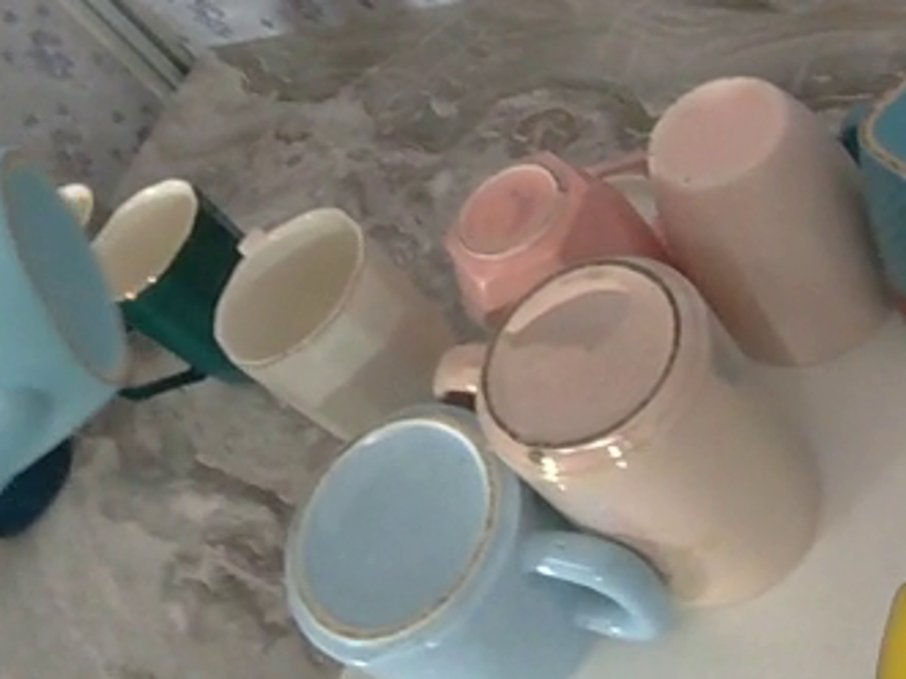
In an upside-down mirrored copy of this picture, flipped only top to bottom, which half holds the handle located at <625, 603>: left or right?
Right.

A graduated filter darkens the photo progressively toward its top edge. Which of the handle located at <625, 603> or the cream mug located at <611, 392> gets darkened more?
The cream mug.

